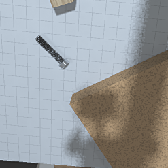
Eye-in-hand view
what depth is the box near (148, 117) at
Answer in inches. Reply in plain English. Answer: About 17.2 inches.
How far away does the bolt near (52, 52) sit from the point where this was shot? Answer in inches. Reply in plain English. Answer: 16.8 inches.
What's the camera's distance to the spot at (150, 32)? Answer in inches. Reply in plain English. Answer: 16.0 inches.
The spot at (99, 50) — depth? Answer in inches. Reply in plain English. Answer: About 16.9 inches from the camera.
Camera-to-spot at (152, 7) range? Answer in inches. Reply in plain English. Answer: Close to 15.3 inches.
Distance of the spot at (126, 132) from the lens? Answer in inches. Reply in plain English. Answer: Around 17.8 inches.
